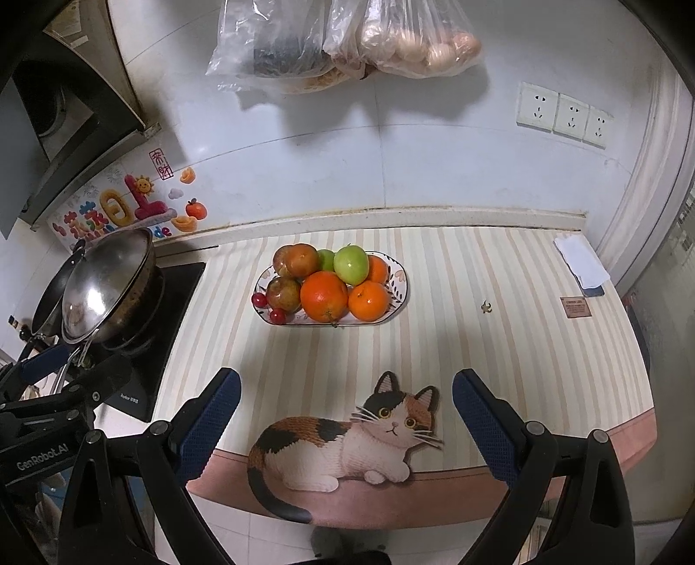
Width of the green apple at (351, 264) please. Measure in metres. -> Around 0.053 m.
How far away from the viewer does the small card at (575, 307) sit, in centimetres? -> Around 38.6 cm.
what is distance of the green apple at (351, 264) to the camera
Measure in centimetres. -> Around 39.7 cm.
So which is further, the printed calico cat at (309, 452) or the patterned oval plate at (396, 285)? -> The patterned oval plate.
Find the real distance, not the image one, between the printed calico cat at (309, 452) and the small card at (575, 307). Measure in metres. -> Around 0.545 m.
